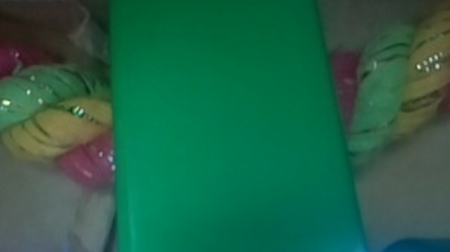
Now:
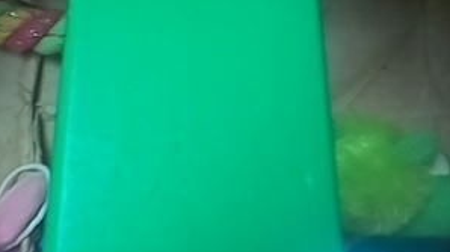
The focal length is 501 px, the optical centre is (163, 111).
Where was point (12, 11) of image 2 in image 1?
[79, 102]
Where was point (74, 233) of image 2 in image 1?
moved
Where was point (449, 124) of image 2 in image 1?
out of view
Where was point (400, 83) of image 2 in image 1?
out of view
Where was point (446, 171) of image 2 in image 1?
out of view
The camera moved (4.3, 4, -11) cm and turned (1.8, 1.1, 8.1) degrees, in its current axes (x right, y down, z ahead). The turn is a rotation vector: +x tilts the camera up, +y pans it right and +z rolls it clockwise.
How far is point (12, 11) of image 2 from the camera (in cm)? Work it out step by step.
Match in image 1: (79, 102)
Lens distortion: small
With the camera's turn undone = (79, 102) rotated by (-1.8, -1.1, -8.1) degrees = (70, 130)
Parallax in y = 130 - 11 = 119 px
Pixels from centre = 130 - 111 = 19 px
Depth = (focal length * move down - pixels from centre * move ahead) / parallax = (501 * 4 - 19 * (-11)) / 119 = (2004 - (-209)) / 119 = 2213 / 119 = 18.6 cm
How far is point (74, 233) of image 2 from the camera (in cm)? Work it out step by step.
Match in image 1: it moved, so can't triangulate
Depth ≈ 6.8 cm
